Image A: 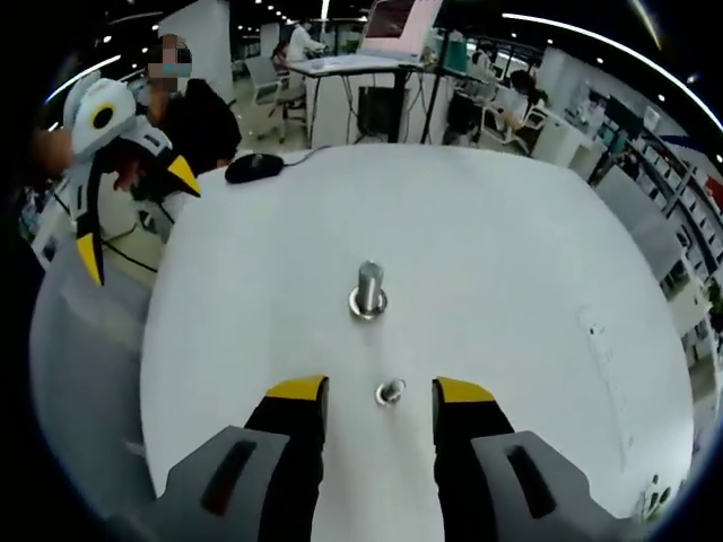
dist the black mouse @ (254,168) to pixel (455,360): 0.403 m.
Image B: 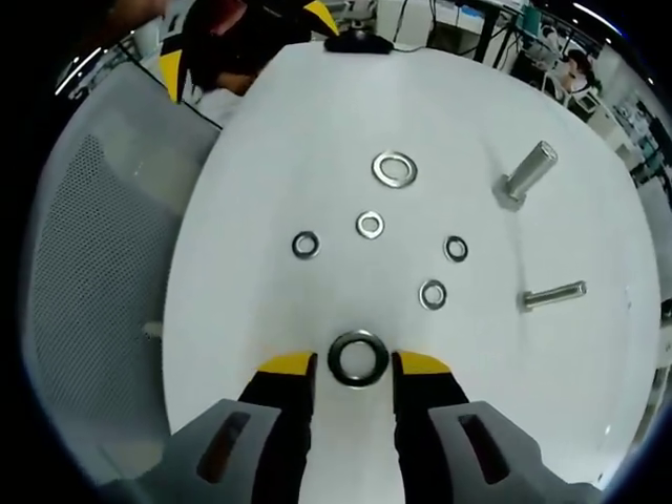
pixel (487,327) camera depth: 0.121 m.
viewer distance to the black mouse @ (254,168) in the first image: 0.343 m.
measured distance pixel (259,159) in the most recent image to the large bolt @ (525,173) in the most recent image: 0.213 m.
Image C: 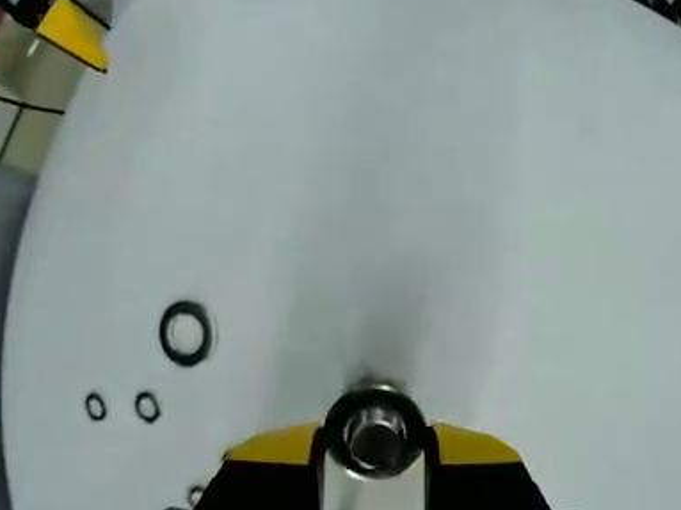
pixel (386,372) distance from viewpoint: 0.175 m.
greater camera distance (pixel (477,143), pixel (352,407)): Pixel (477,143).
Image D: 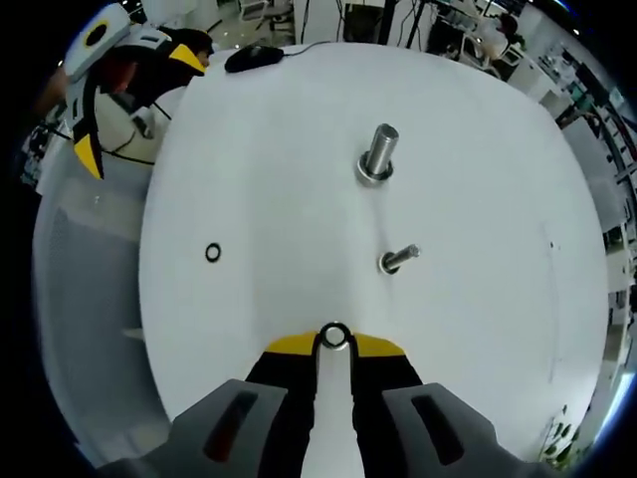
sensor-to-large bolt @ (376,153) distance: 0.158 m.
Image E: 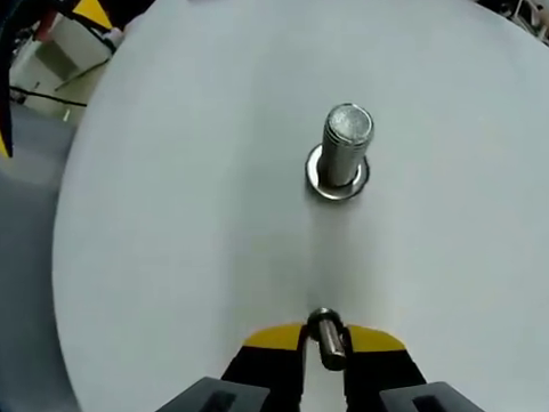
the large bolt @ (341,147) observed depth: 0.085 m.
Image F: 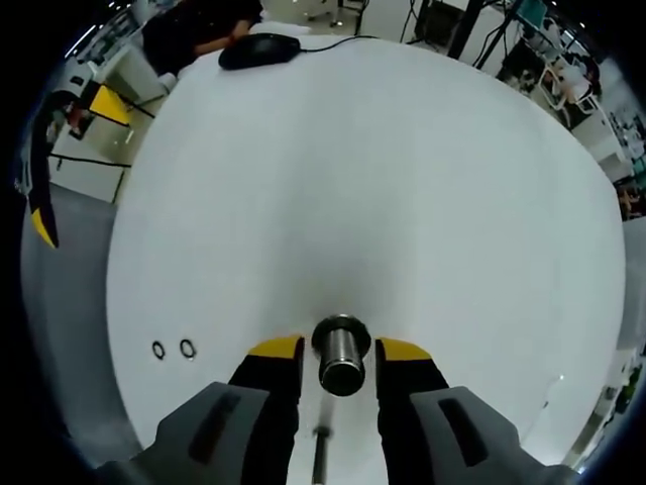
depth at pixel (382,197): 0.151 m.
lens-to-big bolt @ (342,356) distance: 0.085 m.
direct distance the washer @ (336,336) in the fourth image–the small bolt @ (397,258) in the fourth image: 0.071 m.
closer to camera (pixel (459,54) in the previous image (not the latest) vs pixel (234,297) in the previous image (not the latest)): Pixel (234,297) in the previous image (not the latest).
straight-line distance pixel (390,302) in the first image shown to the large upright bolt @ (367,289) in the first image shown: 0.056 m.
